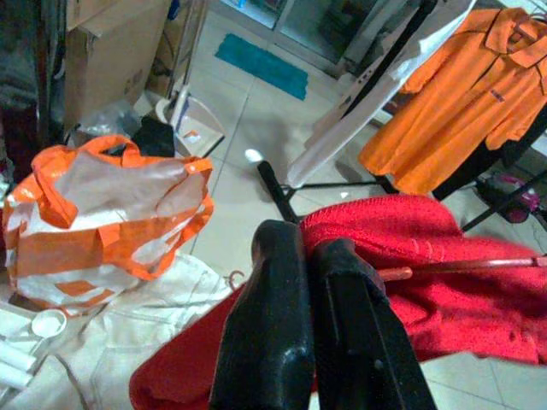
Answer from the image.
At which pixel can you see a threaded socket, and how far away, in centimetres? I don't see the threaded socket anywhere in the frame.
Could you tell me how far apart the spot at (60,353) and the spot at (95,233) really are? 28.9 cm or so.
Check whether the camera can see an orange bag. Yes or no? Yes
